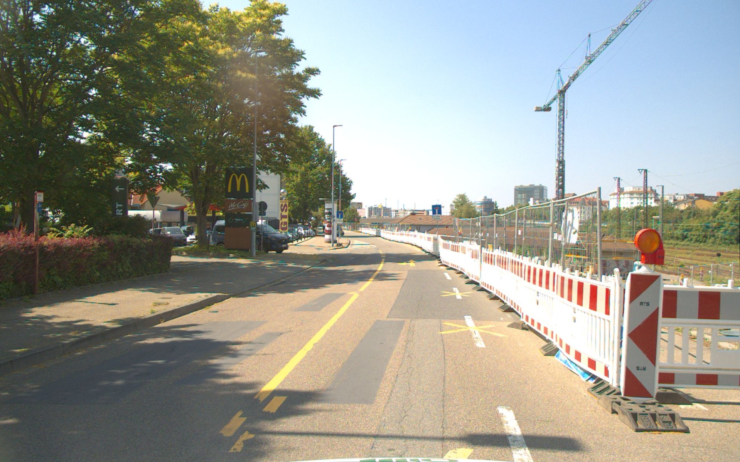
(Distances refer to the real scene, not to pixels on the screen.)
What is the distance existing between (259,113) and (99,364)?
29.4m

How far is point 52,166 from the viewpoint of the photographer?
73.7 ft

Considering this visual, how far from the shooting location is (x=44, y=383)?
6438 millimetres

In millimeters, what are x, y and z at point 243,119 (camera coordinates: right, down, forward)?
(-6778, -5734, 33520)

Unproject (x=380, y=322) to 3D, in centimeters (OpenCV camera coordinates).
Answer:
(17, 144, 1033)

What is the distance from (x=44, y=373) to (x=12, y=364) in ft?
1.30

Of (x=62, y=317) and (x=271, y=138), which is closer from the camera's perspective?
(x=62, y=317)

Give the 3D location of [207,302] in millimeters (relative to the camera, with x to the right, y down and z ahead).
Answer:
(-3483, 1464, 13374)

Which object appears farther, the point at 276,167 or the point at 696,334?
the point at 276,167

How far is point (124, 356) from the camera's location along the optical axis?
7.81 metres

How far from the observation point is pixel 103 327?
9303 millimetres

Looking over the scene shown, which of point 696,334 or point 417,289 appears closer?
point 696,334

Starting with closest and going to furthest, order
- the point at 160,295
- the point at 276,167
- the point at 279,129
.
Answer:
the point at 160,295 < the point at 279,129 < the point at 276,167

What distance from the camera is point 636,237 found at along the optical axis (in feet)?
246

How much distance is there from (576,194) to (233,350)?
4973 mm

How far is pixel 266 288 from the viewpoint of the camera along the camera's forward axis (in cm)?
1727

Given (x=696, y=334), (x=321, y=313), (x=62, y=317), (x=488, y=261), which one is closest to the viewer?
(x=696, y=334)

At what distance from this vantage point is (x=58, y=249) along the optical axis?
44.2ft

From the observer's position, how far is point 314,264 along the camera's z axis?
96.1 ft

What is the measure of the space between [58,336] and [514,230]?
9.75 m

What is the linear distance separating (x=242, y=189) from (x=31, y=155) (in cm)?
1524

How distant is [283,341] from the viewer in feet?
28.7

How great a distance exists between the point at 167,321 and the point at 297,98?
25.1m
